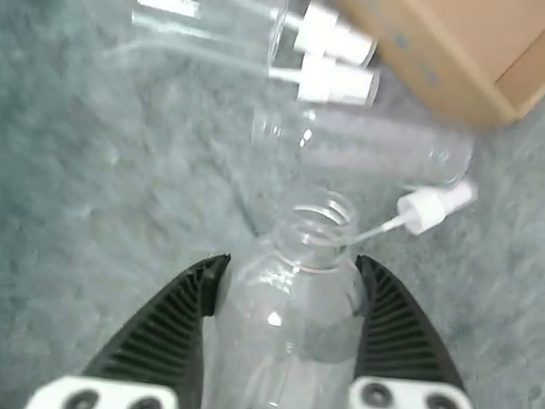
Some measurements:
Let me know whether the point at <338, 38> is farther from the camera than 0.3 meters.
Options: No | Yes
No
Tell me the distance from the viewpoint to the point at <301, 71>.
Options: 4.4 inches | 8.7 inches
8.7 inches
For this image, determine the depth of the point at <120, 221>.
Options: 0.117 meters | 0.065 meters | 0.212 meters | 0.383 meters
0.212 meters
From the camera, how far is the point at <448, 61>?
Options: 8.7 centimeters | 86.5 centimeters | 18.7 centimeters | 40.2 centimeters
18.7 centimeters
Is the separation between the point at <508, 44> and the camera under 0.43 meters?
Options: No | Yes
Yes
